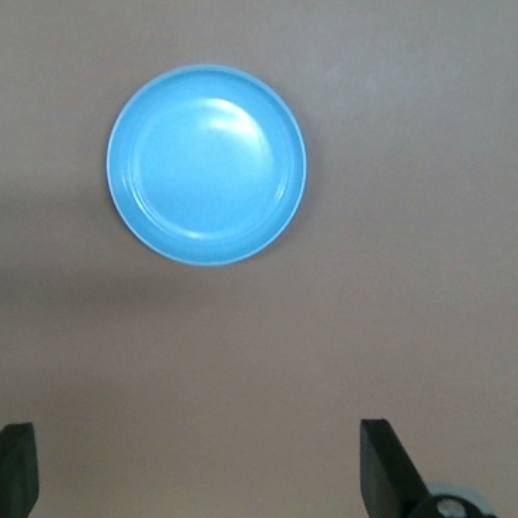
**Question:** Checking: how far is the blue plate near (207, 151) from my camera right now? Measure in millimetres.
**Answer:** 561

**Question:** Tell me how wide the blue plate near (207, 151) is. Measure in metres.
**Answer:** 0.197

